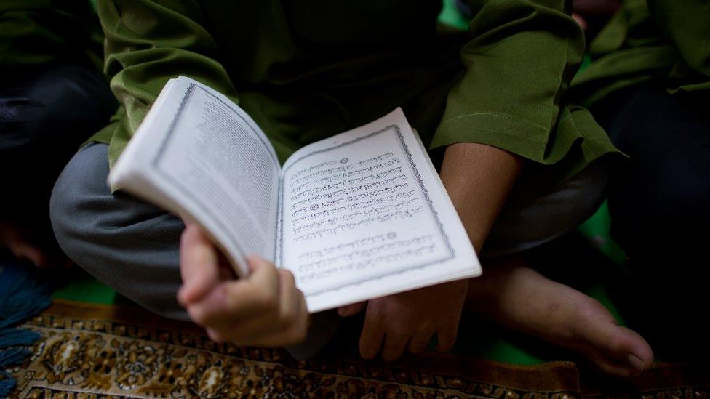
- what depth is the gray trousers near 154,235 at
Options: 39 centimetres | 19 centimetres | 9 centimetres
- 39 centimetres
